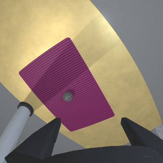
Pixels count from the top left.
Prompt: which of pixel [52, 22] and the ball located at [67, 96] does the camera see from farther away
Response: The ball located at [67, 96]

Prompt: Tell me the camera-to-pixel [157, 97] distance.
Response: ~141.7 centimeters

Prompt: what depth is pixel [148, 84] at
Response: ~131.9 centimeters

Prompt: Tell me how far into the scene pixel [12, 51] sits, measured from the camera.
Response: ~38.8 centimeters

